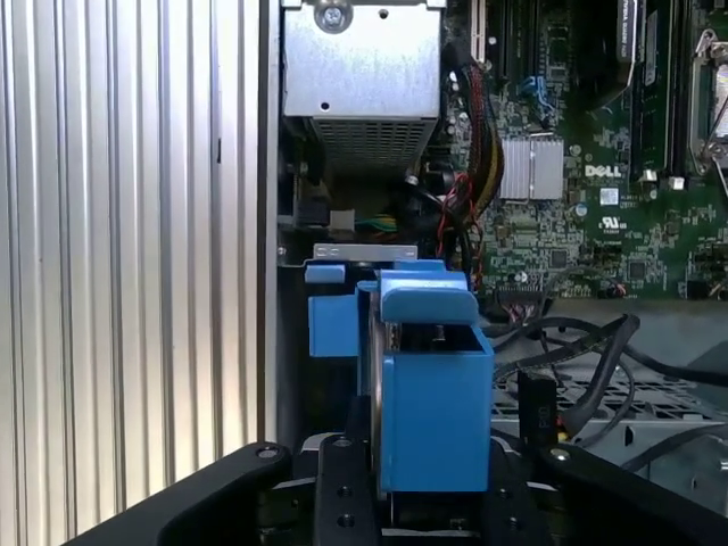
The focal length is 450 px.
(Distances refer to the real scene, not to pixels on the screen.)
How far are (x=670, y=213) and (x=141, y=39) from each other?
0.415 m

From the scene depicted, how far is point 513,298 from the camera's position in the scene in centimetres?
32.4

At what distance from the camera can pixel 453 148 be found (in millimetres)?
321

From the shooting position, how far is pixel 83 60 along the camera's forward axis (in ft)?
1.110

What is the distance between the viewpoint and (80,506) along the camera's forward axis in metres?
0.346

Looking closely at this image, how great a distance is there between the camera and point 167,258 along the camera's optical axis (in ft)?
1.132

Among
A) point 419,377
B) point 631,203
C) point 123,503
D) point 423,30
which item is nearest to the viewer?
point 419,377

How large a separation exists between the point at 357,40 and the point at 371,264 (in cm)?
9.0

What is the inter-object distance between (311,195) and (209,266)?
0.541 feet

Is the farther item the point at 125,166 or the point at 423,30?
the point at 125,166

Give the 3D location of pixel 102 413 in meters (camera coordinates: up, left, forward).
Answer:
(-0.104, 0.202, 0.346)

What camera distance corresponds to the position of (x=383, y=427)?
9.2 centimetres

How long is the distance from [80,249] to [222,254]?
109 millimetres

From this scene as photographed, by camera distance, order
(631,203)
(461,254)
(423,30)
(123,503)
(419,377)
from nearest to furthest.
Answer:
(419,377) → (423,30) → (461,254) → (631,203) → (123,503)

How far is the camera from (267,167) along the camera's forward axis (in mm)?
174

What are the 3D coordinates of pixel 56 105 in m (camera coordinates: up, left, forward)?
(0.132, 0.234, 0.339)

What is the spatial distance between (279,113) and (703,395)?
0.303 m

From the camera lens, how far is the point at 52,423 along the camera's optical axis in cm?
34.5

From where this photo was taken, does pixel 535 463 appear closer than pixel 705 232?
Yes

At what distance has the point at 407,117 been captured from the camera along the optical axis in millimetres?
180

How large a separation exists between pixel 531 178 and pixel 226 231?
0.752 feet

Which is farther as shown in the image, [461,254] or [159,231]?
[159,231]

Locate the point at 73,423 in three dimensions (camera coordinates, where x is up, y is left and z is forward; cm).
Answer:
(-11.3, 22.6, 34.8)
